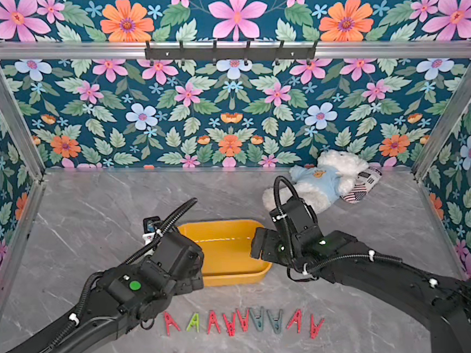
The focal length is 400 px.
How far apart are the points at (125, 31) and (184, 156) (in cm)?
40.8
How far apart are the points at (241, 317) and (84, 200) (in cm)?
56.7
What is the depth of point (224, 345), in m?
0.890
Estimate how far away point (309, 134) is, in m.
1.169
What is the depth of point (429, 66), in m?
1.001
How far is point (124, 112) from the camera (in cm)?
110.5
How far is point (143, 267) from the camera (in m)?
0.610
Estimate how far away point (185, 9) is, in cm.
89.0
